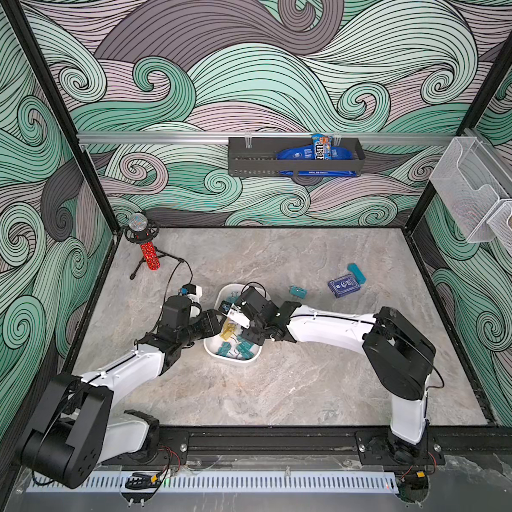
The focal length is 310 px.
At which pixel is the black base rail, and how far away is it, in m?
(453, 453), 0.747 m
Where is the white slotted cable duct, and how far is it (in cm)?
(95, 482), 71.0 cm
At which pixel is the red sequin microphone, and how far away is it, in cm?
(141, 231), 87.6 cm
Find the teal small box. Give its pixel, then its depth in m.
(359, 277), 1.066 m
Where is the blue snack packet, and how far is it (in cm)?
(322, 143), 92.1 cm
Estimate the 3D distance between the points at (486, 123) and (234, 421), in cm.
107.3
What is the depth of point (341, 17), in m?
0.752
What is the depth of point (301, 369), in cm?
87.6
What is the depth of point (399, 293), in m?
1.042
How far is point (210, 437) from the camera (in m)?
0.774
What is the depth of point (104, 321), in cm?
97.3
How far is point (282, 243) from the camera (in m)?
1.189
